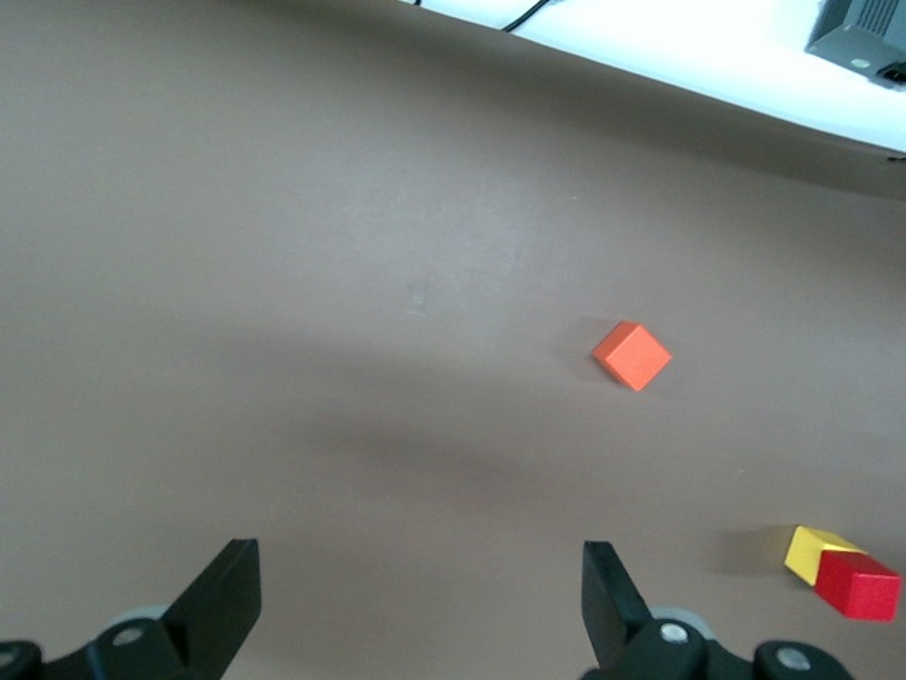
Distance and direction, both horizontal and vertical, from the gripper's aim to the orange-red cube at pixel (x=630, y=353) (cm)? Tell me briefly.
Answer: 18 cm to the right and 2 cm up, roughly.
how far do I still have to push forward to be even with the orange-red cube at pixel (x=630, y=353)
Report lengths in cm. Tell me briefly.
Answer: 39 cm from the fingertips.
